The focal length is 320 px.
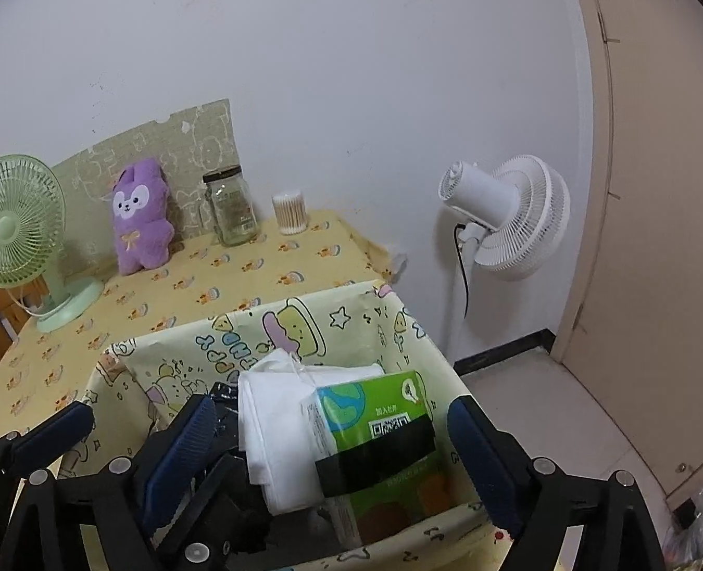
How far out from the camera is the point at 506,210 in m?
0.588

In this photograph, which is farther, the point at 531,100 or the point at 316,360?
the point at 531,100

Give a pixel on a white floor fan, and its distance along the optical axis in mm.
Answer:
(511,213), 587 mm

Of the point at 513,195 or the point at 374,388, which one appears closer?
the point at 374,388

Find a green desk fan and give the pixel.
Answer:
[15,235]

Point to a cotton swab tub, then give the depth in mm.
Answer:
[289,211], 553 mm

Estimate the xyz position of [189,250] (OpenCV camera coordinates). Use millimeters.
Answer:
(-318, -75, 578)

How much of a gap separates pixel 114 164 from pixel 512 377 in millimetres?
1425

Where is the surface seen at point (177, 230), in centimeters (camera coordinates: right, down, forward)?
(-37.5, -12.7, 61.9)

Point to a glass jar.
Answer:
(231, 206)

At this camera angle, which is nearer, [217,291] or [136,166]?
[217,291]

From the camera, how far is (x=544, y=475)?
0.060 metres

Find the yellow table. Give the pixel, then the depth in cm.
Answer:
(228, 271), 46.7 cm

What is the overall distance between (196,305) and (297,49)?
0.531 metres

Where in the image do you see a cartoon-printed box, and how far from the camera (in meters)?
[240,333], 0.186 meters

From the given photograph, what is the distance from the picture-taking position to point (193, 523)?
0.197ft

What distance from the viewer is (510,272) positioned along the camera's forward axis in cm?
59.8

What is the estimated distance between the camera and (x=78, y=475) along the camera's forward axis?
0.295 feet

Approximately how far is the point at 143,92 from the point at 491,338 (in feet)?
4.109

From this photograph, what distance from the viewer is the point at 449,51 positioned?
581 millimetres

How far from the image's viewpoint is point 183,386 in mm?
187

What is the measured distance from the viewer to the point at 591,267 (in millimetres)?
893

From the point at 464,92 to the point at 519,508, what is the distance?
817mm
